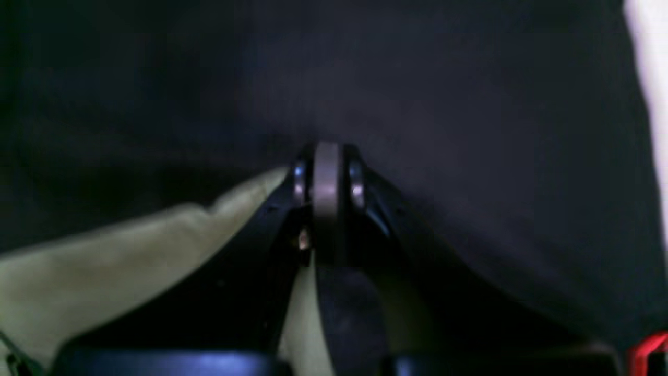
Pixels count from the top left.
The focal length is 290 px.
<question>Please report the distance between the lens and the T-shirt at (104, 271). Reply in plain English.</question>
<answer>From where the picture was taken, the T-shirt at (104, 271) is about 14.3 cm away.</answer>
<question>How far away from the viewer does the spot at (260, 253) sit? Reply in plain English.</question>
<answer>The spot at (260, 253) is at a depth of 6.5 cm.</answer>
<question>Is the spot at (653, 352) nearer to the camera than the spot at (52, 83), or the other way round? Reply in plain English.</question>
<answer>Measured from the camera, the closer of the spot at (52, 83) and the spot at (653, 352) is the spot at (52, 83).</answer>
<question>Tell me the distance between the camera and the spot at (467, 187). Reply in plain English.</question>
<answer>Along the camera's viewing axis, the spot at (467, 187) is 15.8 cm out.</answer>
<question>Quick one: depth of the spot at (416, 15)? Reply in plain English.</question>
<answer>The range from the camera to the spot at (416, 15) is 15.2 cm.</answer>
<question>How far off is the spot at (27, 81) from whoever took this picture? Reply in plain English.</question>
<answer>Measured from the camera, the spot at (27, 81) is 14.0 cm away.</answer>
<question>Checking: how far is the spot at (190, 243) from my camera right now? Reply in plain English.</question>
<answer>In camera coordinates, the spot at (190, 243) has a depth of 14.6 cm.</answer>
